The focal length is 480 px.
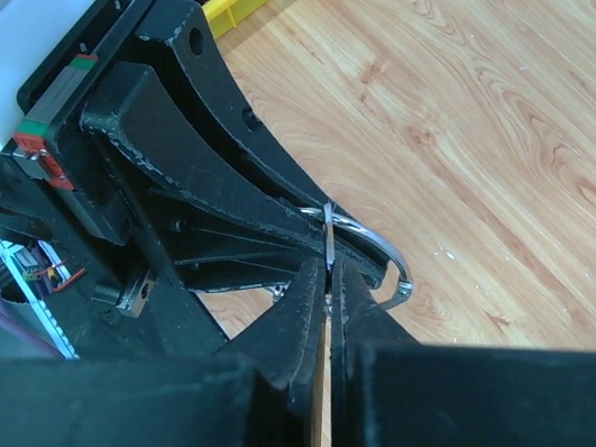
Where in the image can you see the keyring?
(382,246)

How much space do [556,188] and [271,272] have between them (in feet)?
1.252

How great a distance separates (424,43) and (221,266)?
0.418m

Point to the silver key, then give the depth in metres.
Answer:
(329, 239), 0.168 metres

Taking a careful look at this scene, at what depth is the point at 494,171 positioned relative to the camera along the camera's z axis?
471 millimetres

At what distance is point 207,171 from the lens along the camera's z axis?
0.471 feet

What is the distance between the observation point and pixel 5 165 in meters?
0.149

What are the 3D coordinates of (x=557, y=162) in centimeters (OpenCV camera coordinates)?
(26.1, -6.1, 46.6)

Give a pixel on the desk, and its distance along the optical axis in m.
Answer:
(586, 113), 0.474 m

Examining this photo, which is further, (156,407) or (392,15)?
(392,15)

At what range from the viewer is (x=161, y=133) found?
0.127 metres

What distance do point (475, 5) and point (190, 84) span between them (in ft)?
1.597

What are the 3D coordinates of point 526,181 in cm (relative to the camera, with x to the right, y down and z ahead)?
(22.9, -4.2, 46.5)

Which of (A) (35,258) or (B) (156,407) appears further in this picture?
(A) (35,258)

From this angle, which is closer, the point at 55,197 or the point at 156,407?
the point at 156,407

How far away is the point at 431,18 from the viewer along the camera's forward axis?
1.697 ft

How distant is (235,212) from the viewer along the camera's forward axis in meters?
0.149

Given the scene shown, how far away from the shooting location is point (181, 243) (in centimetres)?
17.1

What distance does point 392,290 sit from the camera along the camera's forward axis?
45.4cm

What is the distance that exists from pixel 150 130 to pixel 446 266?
382mm
